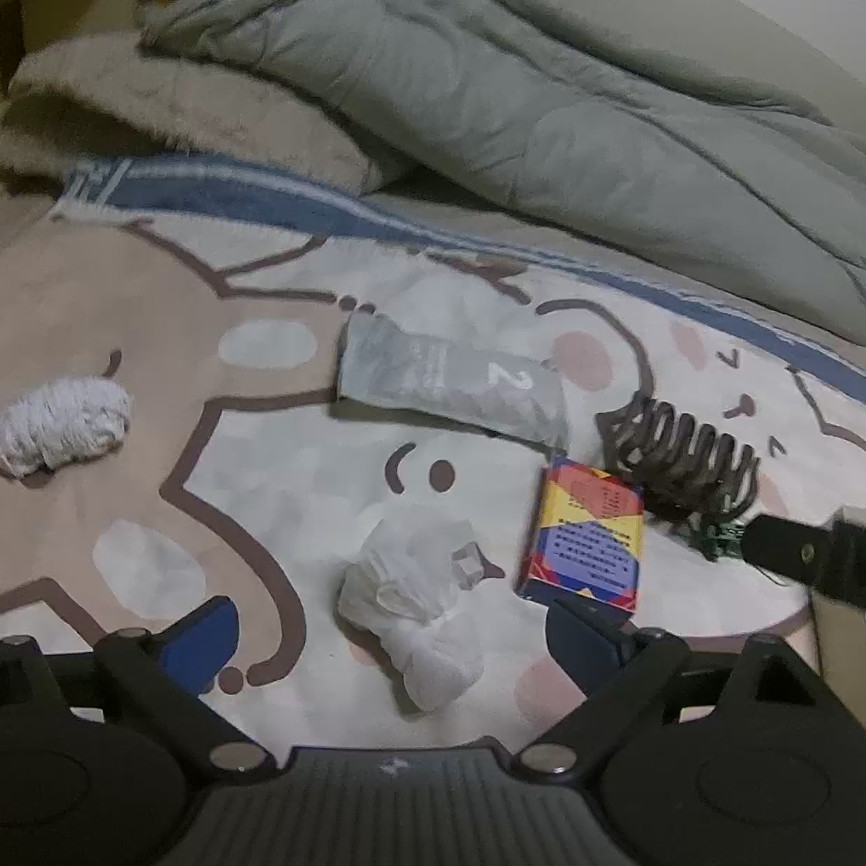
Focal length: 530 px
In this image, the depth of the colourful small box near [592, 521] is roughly 10.5 inches.
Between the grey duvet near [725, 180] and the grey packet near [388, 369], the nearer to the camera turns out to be the grey packet.
